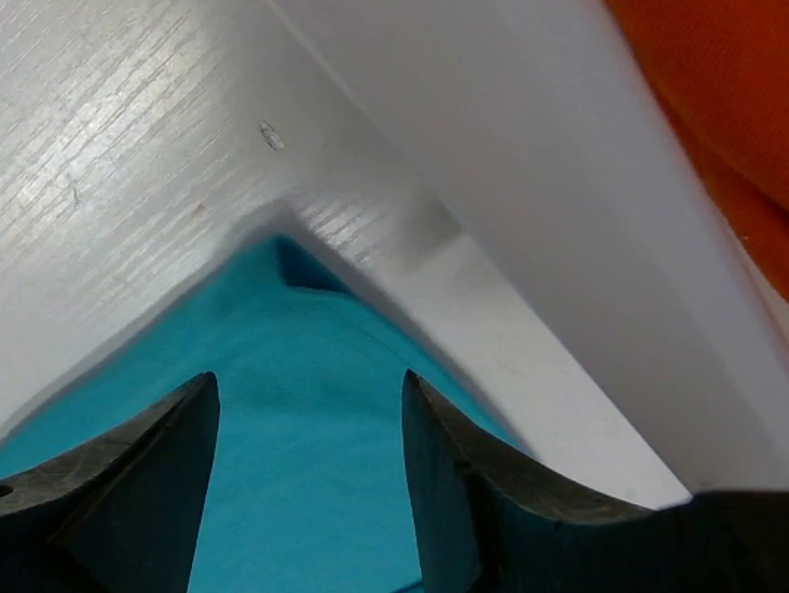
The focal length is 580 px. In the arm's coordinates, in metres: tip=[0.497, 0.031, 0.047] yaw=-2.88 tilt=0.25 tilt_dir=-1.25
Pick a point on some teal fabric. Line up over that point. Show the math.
Teal fabric: at (308, 531)
Where the gripper would land: (312, 323)
Gap right in the image ≈ -0.005 m
Gap up in the image ≈ -0.108 m
Image right, in the arm's axes = (cos(yaw), sin(yaw)) = (cos(-2.88), sin(-2.88)) = (-0.966, -0.259)
Image up, in the arm's axes = (-sin(yaw), cos(yaw)) = (0.259, -0.966)
Move = gap right × image right + gap up × image up = -0.005 × (-0.966, -0.259) + (-0.108) × (0.259, -0.966) = (-0.023, 0.106) m
Goal = tip + move = (0.497, 0.031) + (-0.023, 0.106) = (0.474, 0.137) m
Length of the move = √((-0.023)² + 0.106²) = 0.108 m
Lined up before moving (within 0.02 m)? 0.108 ≥ 0.02, so no
